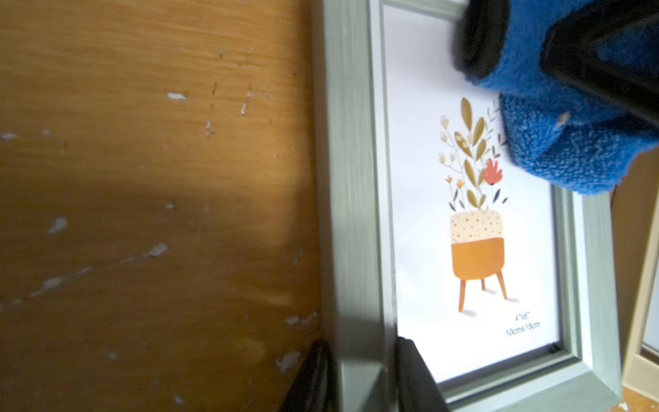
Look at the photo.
[INFO] spatial distance the cloth at (544, 134) to the surface at (106, 246): 6.4 inches
[INFO] the cloth at (544, 134) depth (from camera): 4.1 inches
[INFO] the surface at (186, 228) camera distance: 3.6 inches
[INFO] Euclidean the surface at (409, 308)–the surface at (443, 32): 4.3 inches
[INFO] dist the surface at (106, 53) to the surface at (186, 228): 2.2 inches
